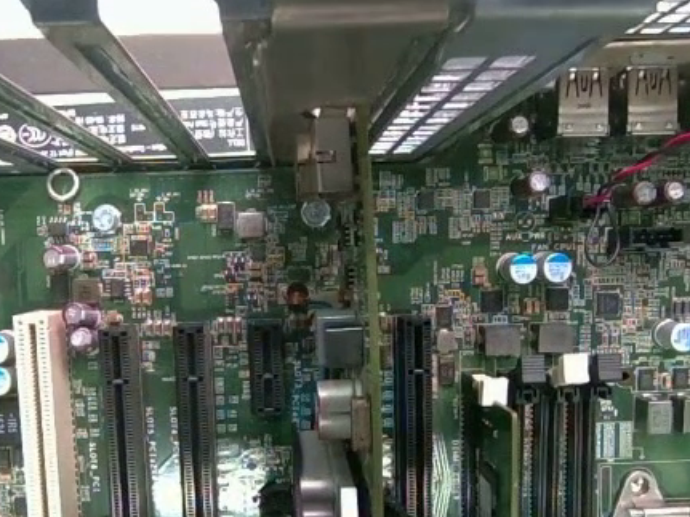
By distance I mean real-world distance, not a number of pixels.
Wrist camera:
The direct distance between point (474,276) and point (669,31) works out to 0.073 meters.
The extra depth of point (474,276) over point (669,31) is 0.036 meters.
Measured from the camera, the farther of point (356,127) and point (564,60) is point (356,127).
Point (356,127) and point (356,157) sit about 0.006 meters from each other.
From where the picture was taken, point (40,252) is about 0.170 meters away.
In the depth comparison of point (581,474) and point (356,157), the closer one is point (356,157).
